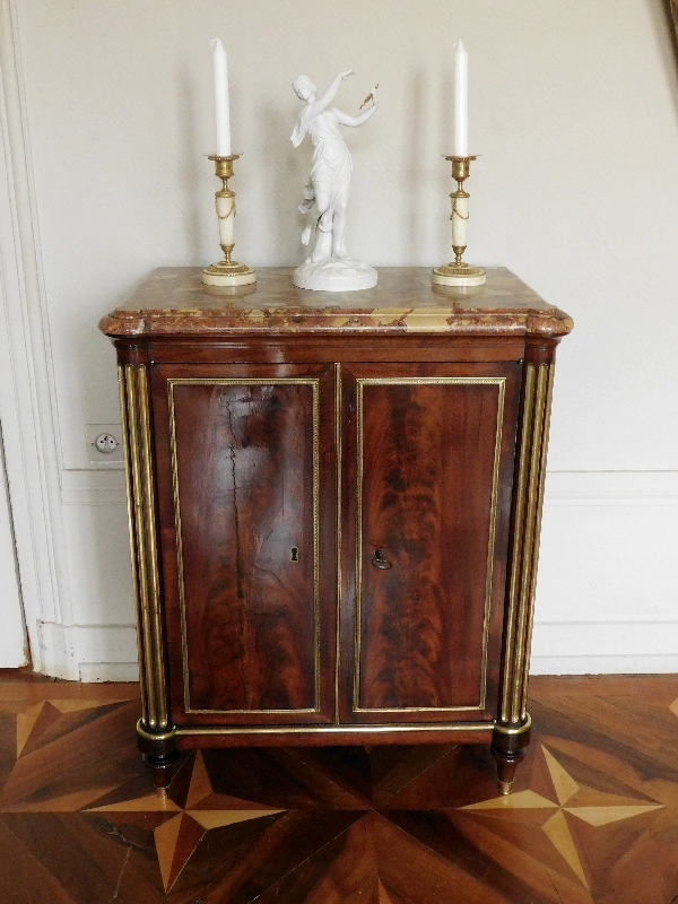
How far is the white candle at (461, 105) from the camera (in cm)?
153.1
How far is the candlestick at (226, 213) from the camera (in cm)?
159.9
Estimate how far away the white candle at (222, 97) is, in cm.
150.4
